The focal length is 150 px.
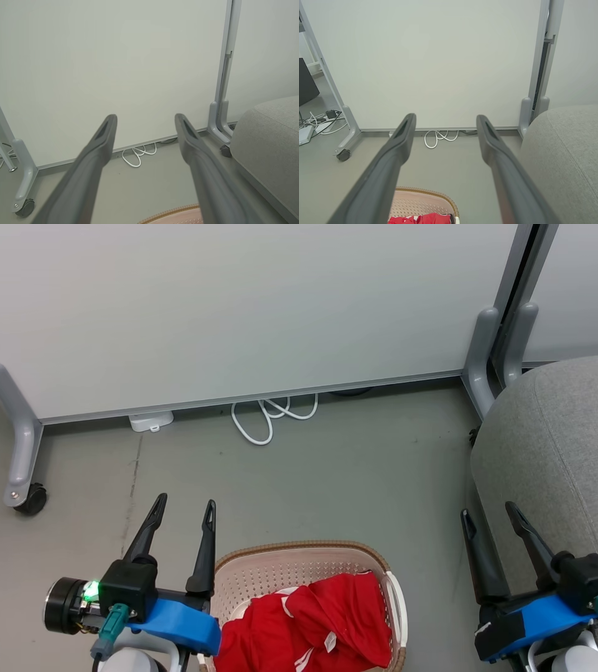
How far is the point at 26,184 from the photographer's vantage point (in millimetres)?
620

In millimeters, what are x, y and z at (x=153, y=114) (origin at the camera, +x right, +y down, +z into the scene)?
(20, 13, 759)

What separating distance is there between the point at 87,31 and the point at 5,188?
0.814 metres

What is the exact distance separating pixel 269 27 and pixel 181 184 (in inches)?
34.68

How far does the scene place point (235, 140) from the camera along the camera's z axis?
2.038 feet

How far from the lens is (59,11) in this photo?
1.594ft

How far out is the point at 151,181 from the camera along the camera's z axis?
0.694m

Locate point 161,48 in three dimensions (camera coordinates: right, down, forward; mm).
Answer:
(52, -272, 633)

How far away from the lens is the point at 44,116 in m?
0.616

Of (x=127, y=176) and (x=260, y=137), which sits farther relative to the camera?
(x=127, y=176)

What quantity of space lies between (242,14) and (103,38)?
2.088 feet

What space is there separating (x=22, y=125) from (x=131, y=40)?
22.12 inches

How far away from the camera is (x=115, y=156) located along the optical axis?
0.847 metres

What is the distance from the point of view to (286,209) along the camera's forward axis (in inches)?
17.13

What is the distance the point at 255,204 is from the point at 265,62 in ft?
2.355

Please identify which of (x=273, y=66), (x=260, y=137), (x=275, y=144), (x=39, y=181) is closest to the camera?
(x=275, y=144)

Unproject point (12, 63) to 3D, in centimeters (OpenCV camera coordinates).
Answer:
(-48.1, -16.8, 51.0)

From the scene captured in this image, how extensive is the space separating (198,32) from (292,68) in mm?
719

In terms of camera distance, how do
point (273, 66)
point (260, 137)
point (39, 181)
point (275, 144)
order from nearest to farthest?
point (275, 144) → point (260, 137) → point (39, 181) → point (273, 66)

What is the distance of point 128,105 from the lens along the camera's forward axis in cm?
70.1

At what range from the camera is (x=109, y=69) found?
61.0 cm

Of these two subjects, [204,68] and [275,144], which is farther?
[204,68]

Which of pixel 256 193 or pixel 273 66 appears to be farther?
pixel 273 66
